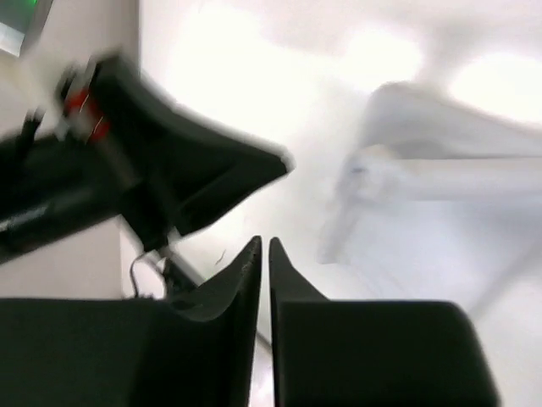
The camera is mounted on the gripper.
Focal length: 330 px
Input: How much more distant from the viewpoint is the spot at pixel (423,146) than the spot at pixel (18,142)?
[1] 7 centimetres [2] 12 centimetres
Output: 2
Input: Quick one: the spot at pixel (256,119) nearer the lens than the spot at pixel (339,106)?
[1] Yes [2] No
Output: 2
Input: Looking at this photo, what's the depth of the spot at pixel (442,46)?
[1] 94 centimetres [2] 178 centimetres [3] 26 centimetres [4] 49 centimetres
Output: 3
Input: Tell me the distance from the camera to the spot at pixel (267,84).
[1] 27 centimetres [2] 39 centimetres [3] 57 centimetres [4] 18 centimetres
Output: 2
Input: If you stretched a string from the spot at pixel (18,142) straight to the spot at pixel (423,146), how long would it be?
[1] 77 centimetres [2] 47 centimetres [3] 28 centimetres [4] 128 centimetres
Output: 3
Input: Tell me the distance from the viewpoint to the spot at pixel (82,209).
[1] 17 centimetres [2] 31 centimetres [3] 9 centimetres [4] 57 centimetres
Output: 1
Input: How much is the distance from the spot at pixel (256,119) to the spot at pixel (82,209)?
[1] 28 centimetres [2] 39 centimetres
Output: 1
